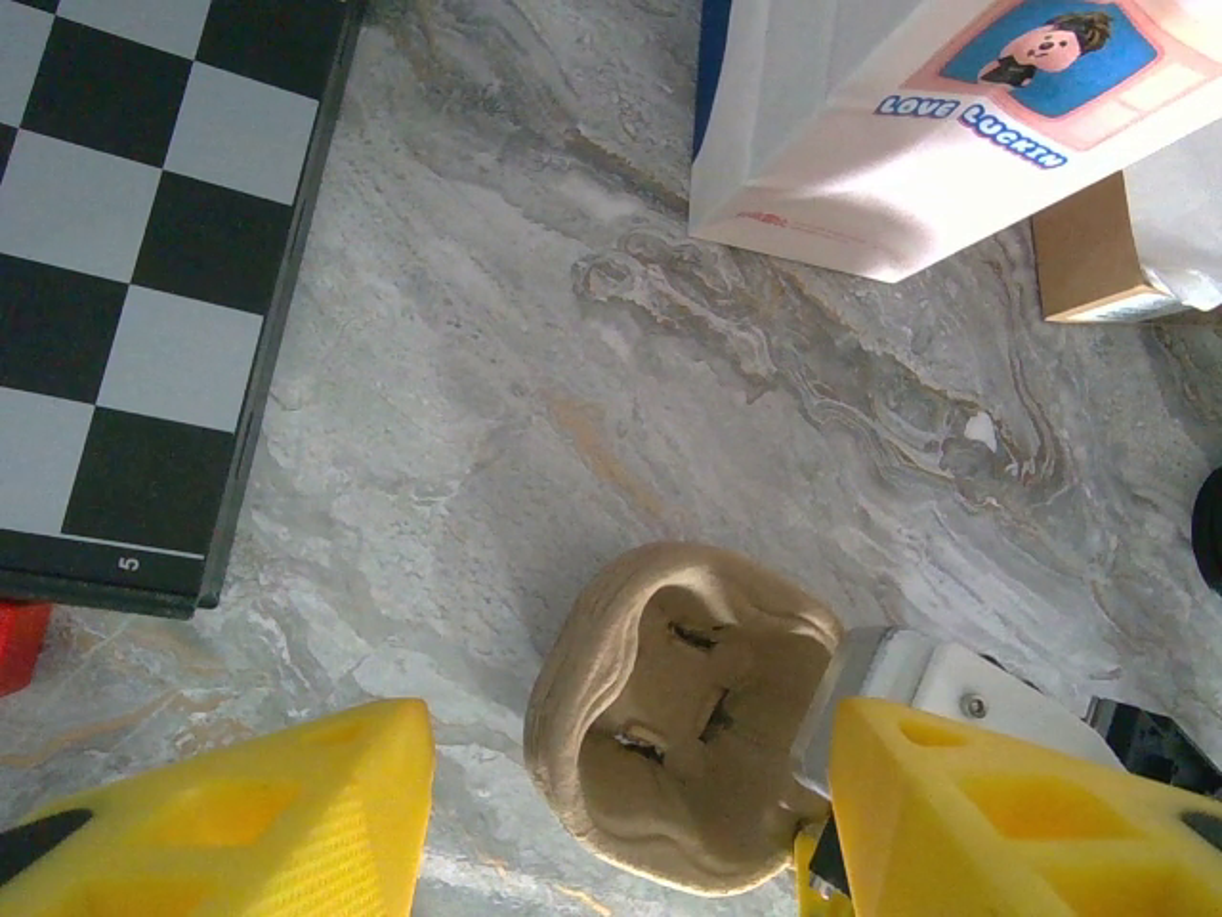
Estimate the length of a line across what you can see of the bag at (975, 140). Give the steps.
Actual size ~ 18.0 cm
Edge pixels: (695, 140), (1175, 140)
Size in pixels = 1175 - 695 = 480 px
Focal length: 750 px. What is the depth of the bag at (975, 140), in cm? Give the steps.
Depth = focal length * actual size / size in pixels = 750 * 18.0 / 480 = 28.1 cm
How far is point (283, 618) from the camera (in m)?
0.276
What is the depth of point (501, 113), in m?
0.322
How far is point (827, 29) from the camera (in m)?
0.241
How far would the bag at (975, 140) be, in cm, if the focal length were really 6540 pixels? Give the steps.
Depth = focal length * actual size / size in pixels = 6540 * 18.0 / 480 = 245.2 cm
